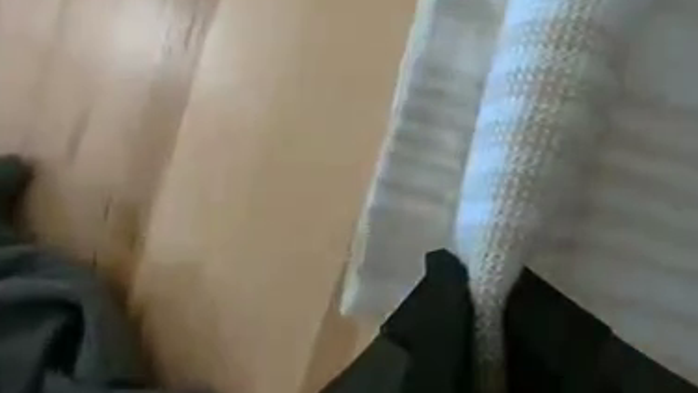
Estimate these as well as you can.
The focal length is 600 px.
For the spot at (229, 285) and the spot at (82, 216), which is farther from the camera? The spot at (82, 216) sits farther back.
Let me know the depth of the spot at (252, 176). Its depth is about 24.6 cm.
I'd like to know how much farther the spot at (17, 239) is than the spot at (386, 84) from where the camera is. 7.7 cm behind.
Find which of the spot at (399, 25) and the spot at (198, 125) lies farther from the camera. It would be the spot at (198, 125).
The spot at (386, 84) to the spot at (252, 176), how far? It's about 6.7 cm.
